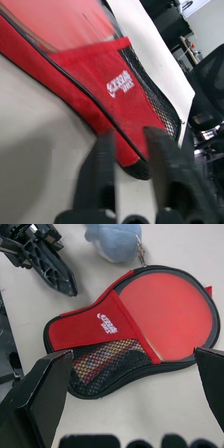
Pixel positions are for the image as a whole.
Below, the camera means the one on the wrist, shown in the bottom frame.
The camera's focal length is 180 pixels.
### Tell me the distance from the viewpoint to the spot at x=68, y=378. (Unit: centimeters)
Measured from the camera, the spot at x=68, y=378 is 9.7 centimeters away.

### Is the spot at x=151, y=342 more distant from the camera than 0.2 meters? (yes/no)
Yes

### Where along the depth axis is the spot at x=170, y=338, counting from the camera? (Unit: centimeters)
The spot at x=170, y=338 has a depth from the camera of 27.7 centimeters.

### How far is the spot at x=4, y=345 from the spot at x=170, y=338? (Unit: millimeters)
The straight-line distance between the spot at x=4, y=345 and the spot at x=170, y=338 is 399 millimeters.

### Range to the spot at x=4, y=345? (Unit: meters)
Seen from the camera, the spot at x=4, y=345 lies at a depth of 0.456 meters.

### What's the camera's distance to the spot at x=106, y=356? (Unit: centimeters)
The distance between the lens and the spot at x=106, y=356 is 24.4 centimeters.

